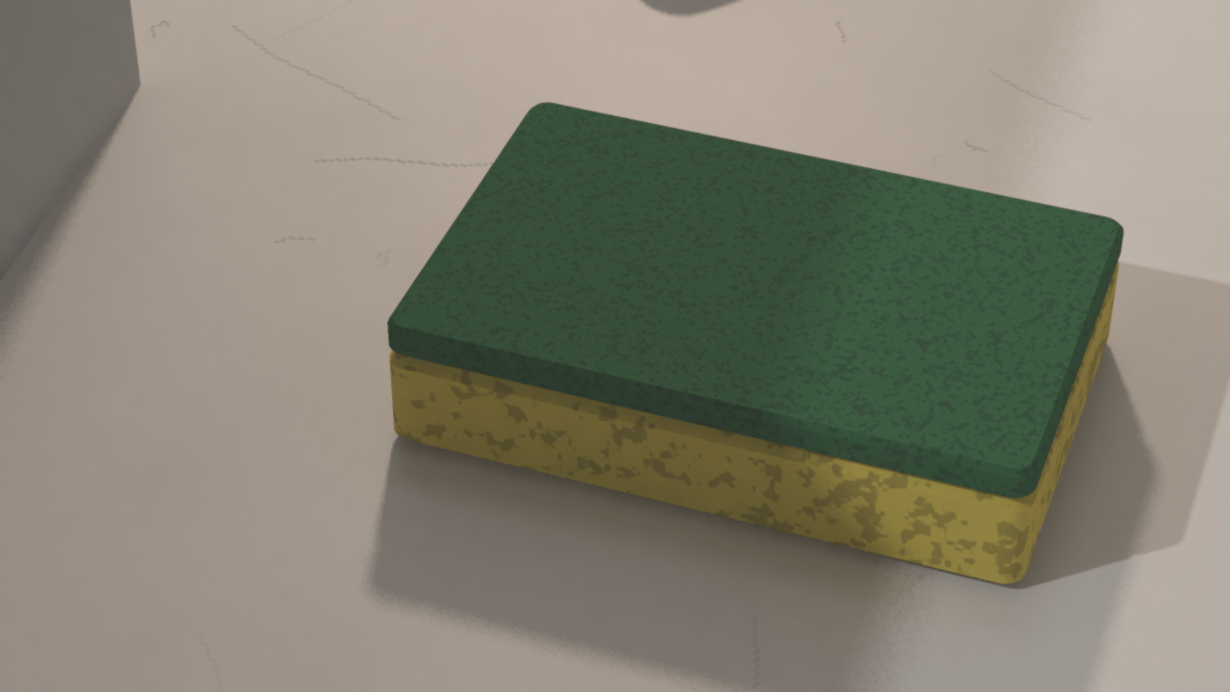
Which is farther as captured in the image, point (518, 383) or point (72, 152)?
point (72, 152)

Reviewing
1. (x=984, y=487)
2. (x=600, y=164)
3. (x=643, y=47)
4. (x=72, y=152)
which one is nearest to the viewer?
(x=984, y=487)

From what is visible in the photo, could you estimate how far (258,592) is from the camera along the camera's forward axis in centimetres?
44.0

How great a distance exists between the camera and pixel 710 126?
0.538m

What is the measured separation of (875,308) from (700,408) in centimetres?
3.7

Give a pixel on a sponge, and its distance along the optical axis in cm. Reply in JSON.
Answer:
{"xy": [762, 337], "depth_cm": 44.9}

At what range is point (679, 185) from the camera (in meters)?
0.481

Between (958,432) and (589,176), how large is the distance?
8.8 centimetres

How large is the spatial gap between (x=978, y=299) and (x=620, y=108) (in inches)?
4.38

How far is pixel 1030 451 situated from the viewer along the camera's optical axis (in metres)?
0.428

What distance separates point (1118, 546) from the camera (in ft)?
1.470

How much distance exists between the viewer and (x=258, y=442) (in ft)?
1.532

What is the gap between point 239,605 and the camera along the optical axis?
43.7 centimetres

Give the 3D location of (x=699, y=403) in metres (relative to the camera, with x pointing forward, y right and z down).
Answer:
(0.438, 0.013, 0.009)

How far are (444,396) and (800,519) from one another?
0.201 feet

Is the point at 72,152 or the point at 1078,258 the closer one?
the point at 1078,258

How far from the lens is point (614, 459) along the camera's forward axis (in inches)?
17.76

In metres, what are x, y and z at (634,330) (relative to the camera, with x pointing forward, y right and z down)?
(0.450, 0.003, -0.003)
